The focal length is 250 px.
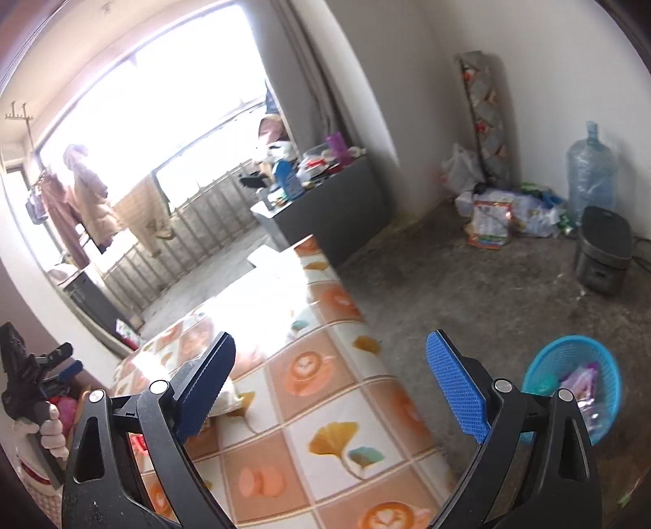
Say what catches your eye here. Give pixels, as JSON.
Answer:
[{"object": "water jug", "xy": [590, 171]}, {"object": "black rice cooker", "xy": [604, 252]}, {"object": "blue trash basket", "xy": [569, 366]}]

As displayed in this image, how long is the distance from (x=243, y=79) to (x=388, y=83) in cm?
178.8

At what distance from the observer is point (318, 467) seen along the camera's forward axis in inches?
6.87

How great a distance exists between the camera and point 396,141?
1049mm

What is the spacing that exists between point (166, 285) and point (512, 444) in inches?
110.78

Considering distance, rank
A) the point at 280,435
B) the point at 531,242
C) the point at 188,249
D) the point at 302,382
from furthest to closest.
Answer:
1. the point at 188,249
2. the point at 531,242
3. the point at 302,382
4. the point at 280,435

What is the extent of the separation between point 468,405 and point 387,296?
916 mm

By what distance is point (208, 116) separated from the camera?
6.087 ft

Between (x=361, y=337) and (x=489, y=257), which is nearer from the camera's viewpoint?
(x=361, y=337)

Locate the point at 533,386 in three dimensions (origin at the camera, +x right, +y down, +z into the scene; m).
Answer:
(0.418, 0.246, 0.352)

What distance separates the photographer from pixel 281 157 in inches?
54.86

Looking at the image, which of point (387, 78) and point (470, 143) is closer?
point (387, 78)

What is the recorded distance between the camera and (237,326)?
0.396 metres

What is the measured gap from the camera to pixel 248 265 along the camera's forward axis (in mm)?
1742

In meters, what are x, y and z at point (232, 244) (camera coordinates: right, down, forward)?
(-0.951, -0.227, 2.236)

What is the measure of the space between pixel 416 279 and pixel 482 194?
561 mm

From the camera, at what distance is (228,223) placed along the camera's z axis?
7.437 feet

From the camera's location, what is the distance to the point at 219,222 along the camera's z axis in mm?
2226
